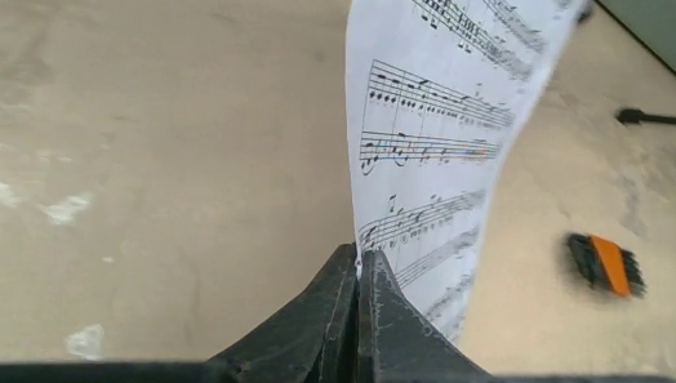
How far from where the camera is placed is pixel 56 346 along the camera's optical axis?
279mm

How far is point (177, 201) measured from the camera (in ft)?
1.071

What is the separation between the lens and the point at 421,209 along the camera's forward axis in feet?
0.602

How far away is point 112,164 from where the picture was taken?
321 mm

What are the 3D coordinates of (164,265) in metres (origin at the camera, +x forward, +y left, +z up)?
(0.311, 0.093, -0.039)

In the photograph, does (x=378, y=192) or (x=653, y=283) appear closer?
(x=378, y=192)

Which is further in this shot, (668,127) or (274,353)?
(668,127)

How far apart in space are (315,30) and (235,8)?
0.193ft

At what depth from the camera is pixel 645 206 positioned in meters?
0.475

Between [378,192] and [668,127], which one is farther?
[668,127]

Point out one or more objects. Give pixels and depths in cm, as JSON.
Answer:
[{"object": "white music page", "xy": [456, 74], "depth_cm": 17.2}]

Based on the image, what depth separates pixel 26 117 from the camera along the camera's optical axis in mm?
313

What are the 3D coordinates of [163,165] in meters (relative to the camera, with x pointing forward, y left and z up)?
(0.331, 0.100, 0.015)

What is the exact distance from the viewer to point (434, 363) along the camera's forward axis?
3.03 inches

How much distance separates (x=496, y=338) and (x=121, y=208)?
0.247 metres

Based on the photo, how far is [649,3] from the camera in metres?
0.527

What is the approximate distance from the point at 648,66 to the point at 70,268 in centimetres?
56.5

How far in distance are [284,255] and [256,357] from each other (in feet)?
0.855
